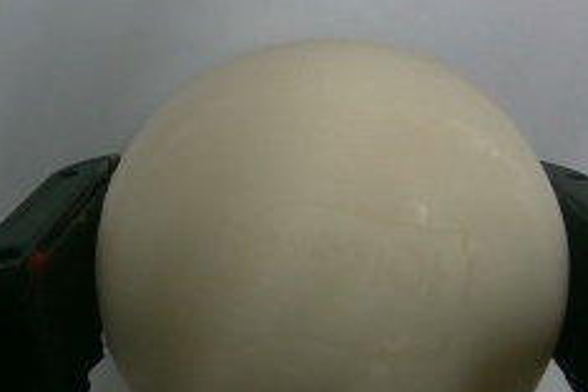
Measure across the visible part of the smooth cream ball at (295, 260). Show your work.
True size ≈ 6.7 cm
Endpoints: (99, 260), (566, 260)
Apparent size = 566 - 99 = 467 px
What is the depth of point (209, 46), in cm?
11.3
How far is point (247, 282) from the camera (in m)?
0.072
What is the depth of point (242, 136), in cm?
7.1
